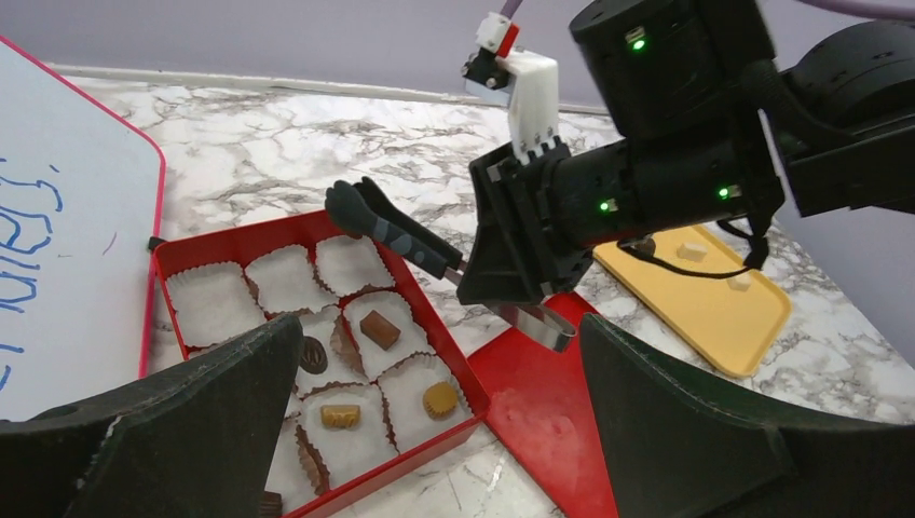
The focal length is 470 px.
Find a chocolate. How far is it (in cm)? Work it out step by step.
Pixel: (376, 326)
Edges: (364, 318), (395, 343)
Apparent span = √((395 − 364)² + (343 − 318)²) = 40 px
Physical span ≈ 3.8 cm
Depth = focal length × physical span / apparent span = 470 × 3.8 / 40 = 44.6 cm
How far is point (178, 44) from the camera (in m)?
0.610
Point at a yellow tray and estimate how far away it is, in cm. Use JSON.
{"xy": [728, 321], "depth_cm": 61.3}
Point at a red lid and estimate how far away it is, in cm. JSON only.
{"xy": [542, 423], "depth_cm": 44.5}
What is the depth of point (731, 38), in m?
0.190
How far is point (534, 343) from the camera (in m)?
0.502
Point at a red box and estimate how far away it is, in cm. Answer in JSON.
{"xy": [236, 245], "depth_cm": 43.6}
